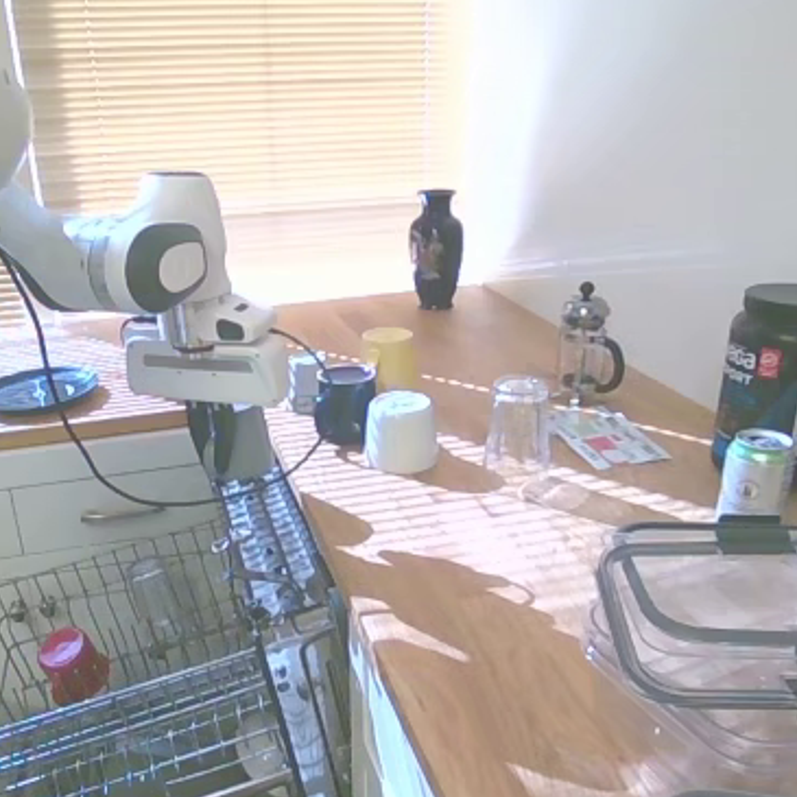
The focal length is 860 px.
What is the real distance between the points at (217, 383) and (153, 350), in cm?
8.5
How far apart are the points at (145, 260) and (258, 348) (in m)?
0.166
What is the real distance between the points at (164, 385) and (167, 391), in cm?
0.8
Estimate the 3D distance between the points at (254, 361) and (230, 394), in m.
0.057
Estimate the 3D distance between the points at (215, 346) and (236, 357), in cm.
2.7
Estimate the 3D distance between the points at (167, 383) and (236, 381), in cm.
9.4
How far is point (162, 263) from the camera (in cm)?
81.8
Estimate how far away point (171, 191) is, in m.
0.856
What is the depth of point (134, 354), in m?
0.995
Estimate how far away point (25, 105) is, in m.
0.655
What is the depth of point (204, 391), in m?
0.975
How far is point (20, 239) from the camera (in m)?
0.825
